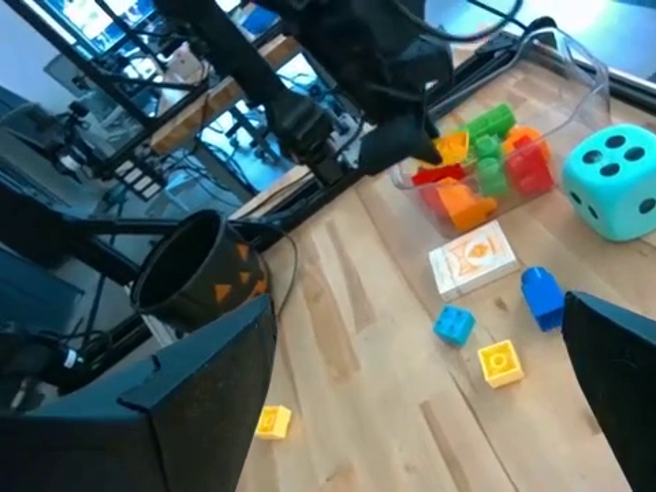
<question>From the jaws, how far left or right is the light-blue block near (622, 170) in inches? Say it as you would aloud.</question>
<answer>eight inches right</answer>
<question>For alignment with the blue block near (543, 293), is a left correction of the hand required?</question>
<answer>no</answer>
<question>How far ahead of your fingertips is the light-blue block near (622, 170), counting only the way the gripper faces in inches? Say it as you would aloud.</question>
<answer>twelve inches</answer>
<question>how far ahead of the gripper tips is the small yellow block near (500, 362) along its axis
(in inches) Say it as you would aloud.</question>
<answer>ten inches</answer>
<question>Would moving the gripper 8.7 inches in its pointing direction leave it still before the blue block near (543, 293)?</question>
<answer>yes</answer>
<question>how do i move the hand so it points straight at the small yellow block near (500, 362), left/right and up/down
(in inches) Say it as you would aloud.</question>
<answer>four inches right, then eight inches down</answer>
